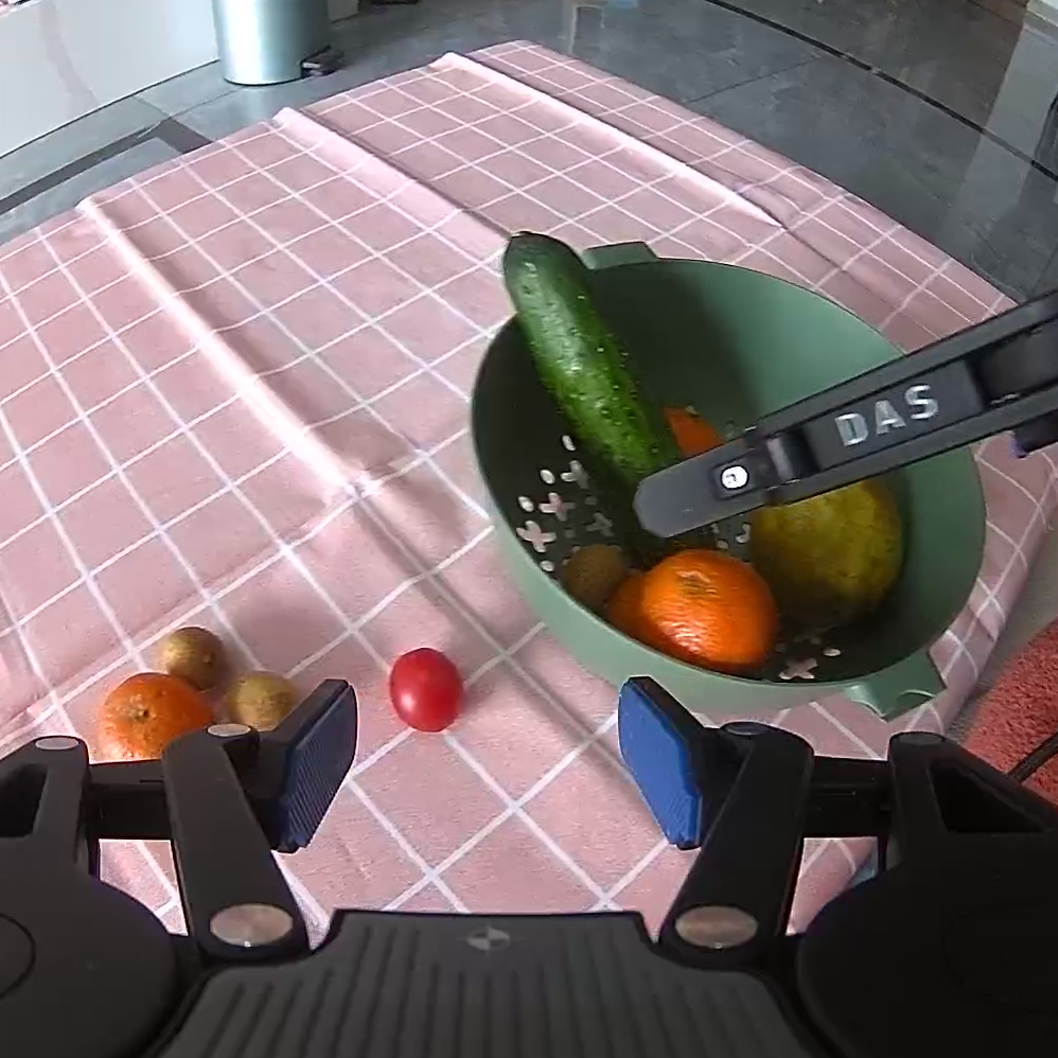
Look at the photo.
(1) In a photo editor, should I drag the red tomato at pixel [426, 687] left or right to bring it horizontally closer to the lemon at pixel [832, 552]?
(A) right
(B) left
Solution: A
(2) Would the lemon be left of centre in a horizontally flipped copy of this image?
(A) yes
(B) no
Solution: A
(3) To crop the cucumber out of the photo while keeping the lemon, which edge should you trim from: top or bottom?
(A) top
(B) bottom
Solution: A
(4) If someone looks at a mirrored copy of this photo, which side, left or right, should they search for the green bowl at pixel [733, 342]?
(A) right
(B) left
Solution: B
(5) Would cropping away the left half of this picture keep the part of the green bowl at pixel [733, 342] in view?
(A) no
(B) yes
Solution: B
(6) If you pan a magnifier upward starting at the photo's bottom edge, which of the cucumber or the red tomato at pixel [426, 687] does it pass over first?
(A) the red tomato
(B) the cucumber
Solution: A
